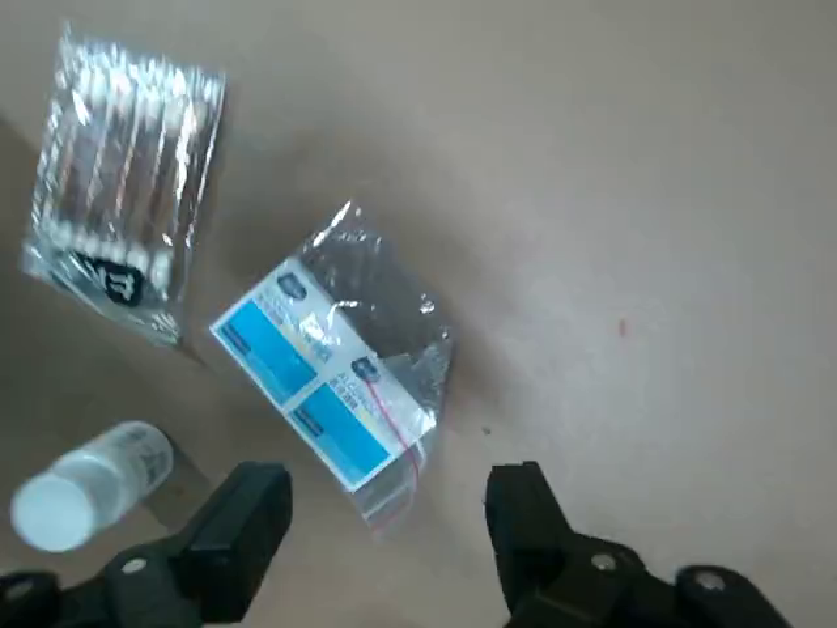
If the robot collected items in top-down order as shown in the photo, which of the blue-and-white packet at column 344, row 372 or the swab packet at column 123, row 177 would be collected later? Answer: The blue-and-white packet.
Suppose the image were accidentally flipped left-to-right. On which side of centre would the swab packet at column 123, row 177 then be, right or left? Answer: Right.
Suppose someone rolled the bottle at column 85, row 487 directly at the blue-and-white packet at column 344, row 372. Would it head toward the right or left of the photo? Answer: Right.
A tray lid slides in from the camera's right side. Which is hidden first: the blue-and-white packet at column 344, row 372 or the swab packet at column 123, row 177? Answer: The blue-and-white packet.
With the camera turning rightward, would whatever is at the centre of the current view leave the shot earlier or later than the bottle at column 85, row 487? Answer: Later.
